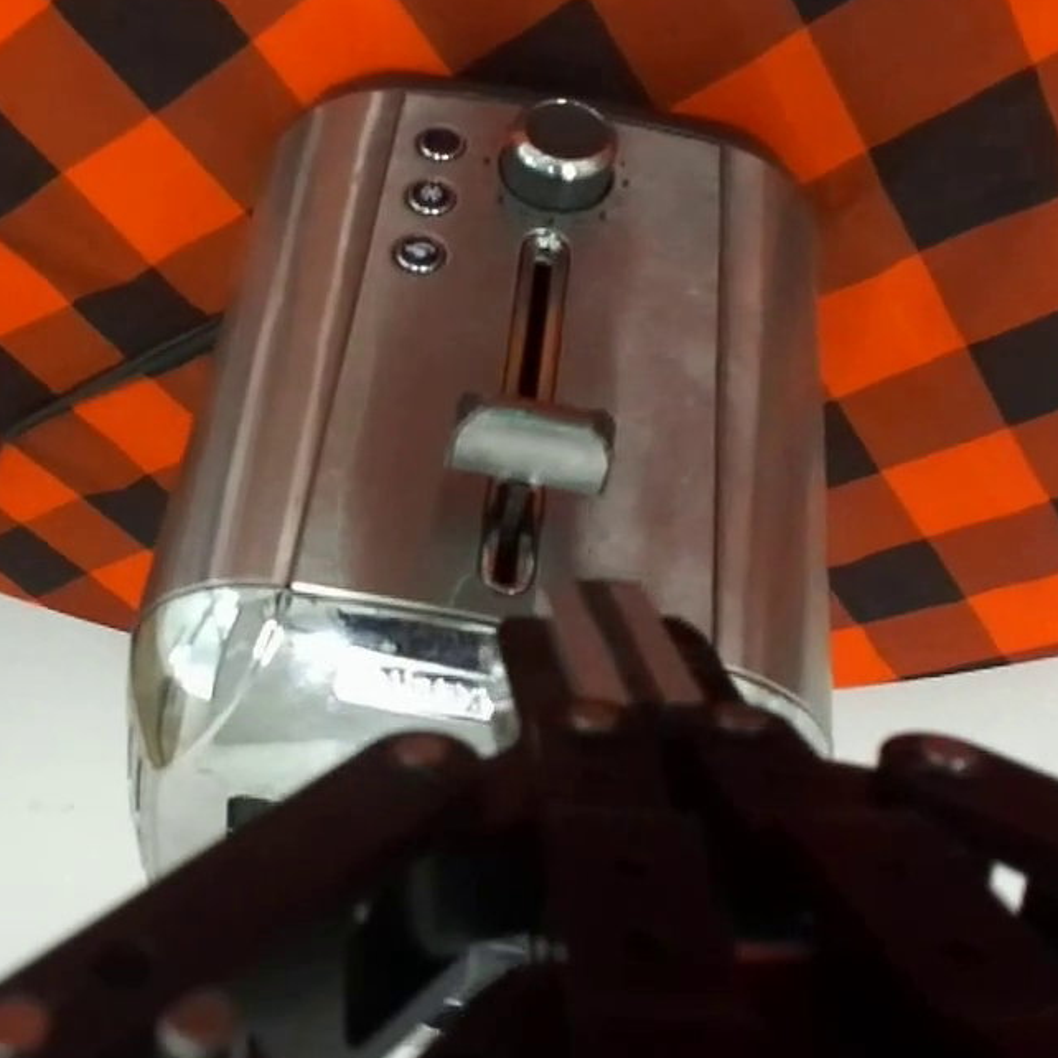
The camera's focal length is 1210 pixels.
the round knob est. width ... 2.6 centimeters.
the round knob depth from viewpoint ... 27.8 centimeters.
